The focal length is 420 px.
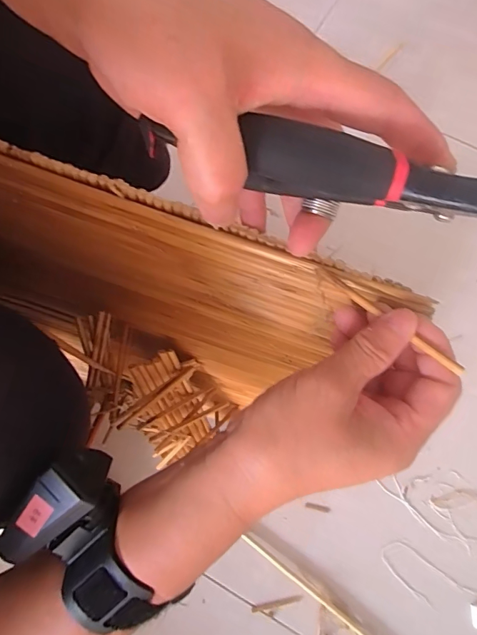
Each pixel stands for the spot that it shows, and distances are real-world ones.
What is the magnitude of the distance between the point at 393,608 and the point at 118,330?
1.581 ft

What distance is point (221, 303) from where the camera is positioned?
11.81 inches

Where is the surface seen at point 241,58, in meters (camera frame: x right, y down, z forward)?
(0.003, -0.081, 0.145)

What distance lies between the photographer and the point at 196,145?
0.15 m

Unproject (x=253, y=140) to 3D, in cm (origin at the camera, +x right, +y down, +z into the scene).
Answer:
(0.7, -6.4, 16.2)

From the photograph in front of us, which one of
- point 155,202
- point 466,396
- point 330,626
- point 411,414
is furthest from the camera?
point 466,396

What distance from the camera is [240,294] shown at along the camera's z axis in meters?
0.28

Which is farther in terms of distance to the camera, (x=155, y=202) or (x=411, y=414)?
(x=155, y=202)

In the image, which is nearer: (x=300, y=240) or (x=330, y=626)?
(x=300, y=240)

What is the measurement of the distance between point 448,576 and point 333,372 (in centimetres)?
50.3

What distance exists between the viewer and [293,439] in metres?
0.18

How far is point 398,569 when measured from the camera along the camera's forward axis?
19.83 inches

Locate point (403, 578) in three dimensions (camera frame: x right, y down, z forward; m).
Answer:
(0.218, 0.343, 0.499)

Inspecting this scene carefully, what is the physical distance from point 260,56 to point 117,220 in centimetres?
14.9

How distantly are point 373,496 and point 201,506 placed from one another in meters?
0.44

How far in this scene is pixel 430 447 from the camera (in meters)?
0.56

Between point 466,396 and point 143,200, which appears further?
point 466,396

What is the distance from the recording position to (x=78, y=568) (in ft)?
0.70

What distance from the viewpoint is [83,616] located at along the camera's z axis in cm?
20.3

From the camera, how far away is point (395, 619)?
481 millimetres

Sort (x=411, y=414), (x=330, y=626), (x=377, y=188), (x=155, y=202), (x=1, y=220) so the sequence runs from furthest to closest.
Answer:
(x=330, y=626) > (x=1, y=220) > (x=155, y=202) > (x=411, y=414) > (x=377, y=188)

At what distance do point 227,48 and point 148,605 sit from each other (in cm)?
23.9
